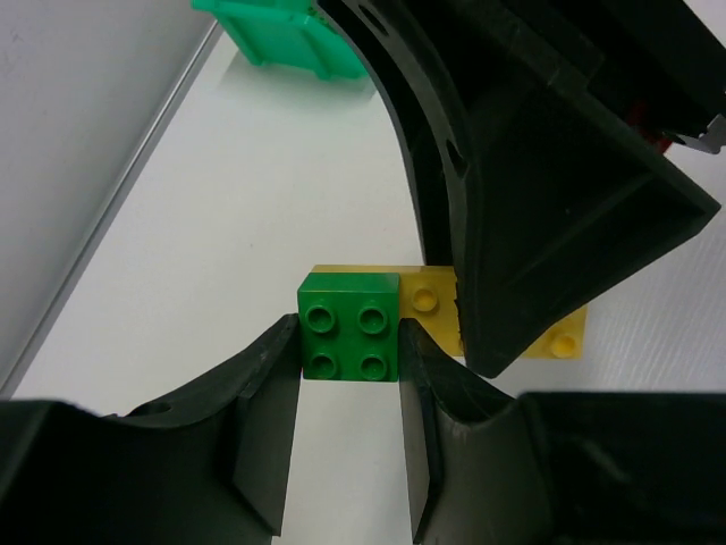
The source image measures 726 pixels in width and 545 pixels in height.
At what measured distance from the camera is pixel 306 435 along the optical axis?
344 mm

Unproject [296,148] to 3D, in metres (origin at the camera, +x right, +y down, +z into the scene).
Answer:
(-0.067, -0.125, 0.425)

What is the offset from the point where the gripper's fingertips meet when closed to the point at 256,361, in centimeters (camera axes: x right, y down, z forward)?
(-1.9, 0.3, -4.7)

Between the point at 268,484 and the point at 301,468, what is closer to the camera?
the point at 268,484

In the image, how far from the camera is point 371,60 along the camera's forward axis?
129 millimetres

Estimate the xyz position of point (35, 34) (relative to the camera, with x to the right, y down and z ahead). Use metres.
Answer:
(-0.314, -0.231, 0.417)

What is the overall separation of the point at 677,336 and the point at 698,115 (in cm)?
23.4

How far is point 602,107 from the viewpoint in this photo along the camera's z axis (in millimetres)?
93

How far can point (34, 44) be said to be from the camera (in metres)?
0.419

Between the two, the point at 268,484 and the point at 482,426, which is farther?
the point at 268,484

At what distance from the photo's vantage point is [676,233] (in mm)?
110

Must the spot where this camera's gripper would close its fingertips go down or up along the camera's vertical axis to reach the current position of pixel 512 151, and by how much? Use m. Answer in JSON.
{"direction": "up", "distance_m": 0.046}

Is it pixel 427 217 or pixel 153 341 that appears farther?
pixel 153 341

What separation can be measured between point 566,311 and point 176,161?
45.4cm

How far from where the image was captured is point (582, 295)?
0.126 meters

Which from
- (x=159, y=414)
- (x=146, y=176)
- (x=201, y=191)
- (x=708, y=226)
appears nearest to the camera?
(x=159, y=414)

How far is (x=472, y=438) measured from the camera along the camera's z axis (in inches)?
1.69

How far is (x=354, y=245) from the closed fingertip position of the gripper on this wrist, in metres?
0.231

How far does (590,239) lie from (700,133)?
3.3 centimetres

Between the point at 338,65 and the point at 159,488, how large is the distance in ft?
1.359

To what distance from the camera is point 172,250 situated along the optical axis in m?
0.442

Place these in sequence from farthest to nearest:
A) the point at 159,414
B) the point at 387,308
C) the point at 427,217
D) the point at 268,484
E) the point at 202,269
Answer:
the point at 202,269
the point at 427,217
the point at 387,308
the point at 268,484
the point at 159,414

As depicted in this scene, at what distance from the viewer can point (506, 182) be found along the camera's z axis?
10.7 cm

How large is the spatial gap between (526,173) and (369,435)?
266mm

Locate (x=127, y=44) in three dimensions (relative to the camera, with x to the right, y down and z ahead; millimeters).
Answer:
(-266, -260, 488)

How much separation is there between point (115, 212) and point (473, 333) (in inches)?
19.69

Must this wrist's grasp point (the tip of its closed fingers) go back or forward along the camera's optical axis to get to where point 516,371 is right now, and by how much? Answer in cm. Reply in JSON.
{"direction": "forward", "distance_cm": 15.8}
